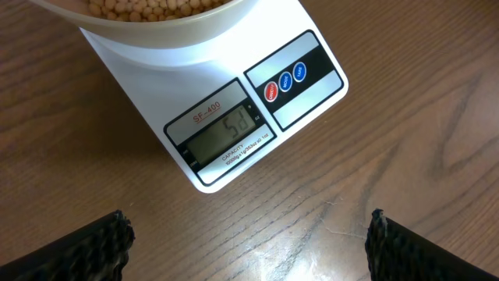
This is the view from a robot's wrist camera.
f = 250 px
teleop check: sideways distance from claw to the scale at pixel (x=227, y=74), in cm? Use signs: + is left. 1.8
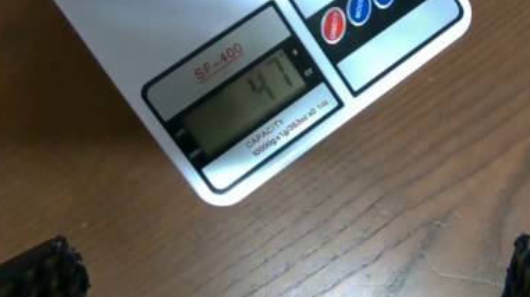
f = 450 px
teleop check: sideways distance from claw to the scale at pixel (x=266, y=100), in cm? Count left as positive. 1.3
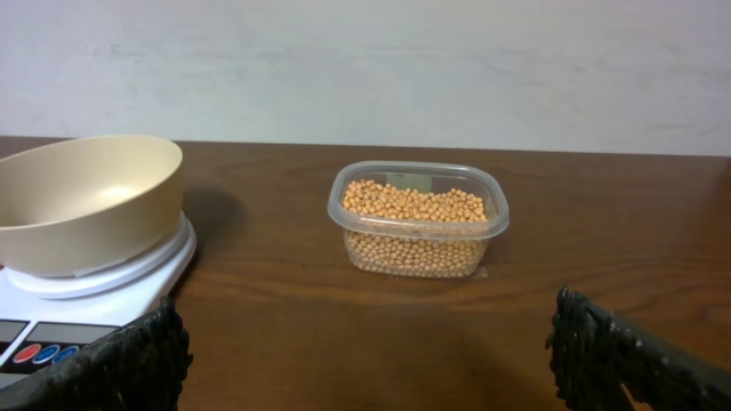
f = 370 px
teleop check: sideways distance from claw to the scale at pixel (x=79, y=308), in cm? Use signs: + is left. 22.0
